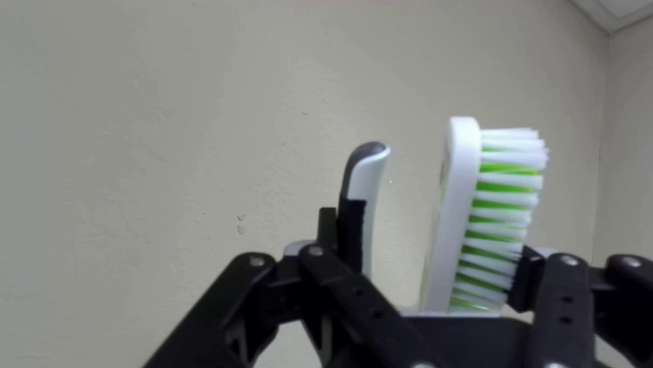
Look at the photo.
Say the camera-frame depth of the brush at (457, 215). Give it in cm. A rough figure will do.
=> 13 cm or so.
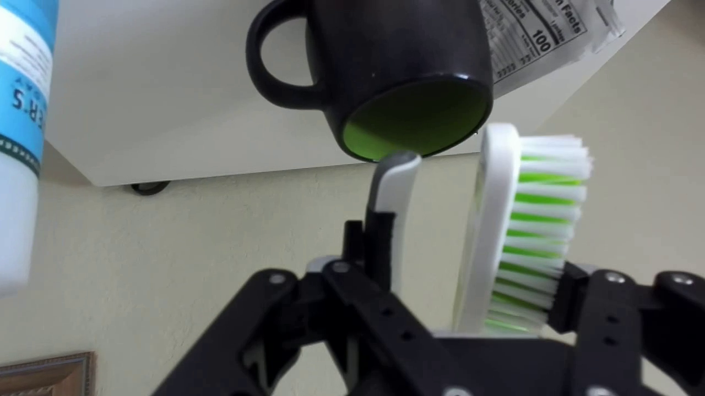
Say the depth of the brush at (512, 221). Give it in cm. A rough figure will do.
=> 13 cm or so.
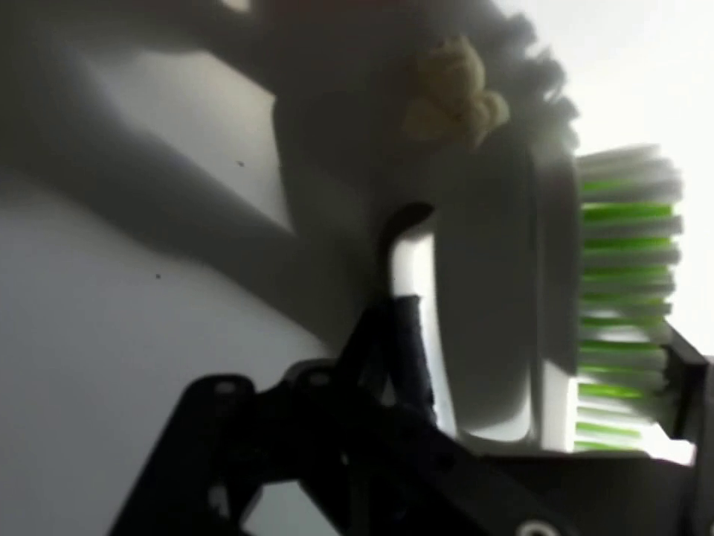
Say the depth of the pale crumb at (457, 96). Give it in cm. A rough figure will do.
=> 13 cm or so.
